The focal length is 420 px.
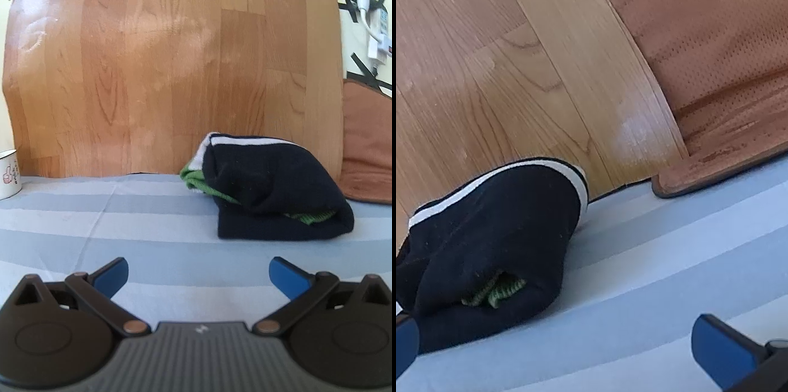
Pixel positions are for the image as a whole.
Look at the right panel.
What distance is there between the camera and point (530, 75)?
0.388 meters

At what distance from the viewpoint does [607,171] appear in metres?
0.406

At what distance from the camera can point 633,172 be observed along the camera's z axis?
40.1cm

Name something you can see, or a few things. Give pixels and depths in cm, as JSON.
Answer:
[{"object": "brown cushion mat", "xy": [776, 44], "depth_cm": 34.0}]

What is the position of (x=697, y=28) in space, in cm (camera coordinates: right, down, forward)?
(9.7, -15.1, 35.0)

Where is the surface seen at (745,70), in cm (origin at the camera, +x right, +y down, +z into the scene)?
(14.1, -11.6, 35.2)

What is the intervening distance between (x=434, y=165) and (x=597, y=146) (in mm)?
176

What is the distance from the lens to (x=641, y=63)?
0.368 m

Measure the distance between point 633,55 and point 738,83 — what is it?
0.327ft

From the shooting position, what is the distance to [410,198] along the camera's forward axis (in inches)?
17.50

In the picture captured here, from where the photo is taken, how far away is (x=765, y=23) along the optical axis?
338 millimetres

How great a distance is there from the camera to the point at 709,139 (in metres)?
0.384

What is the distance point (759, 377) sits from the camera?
7.3 centimetres

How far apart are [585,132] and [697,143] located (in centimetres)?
10.8

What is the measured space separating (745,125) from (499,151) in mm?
239
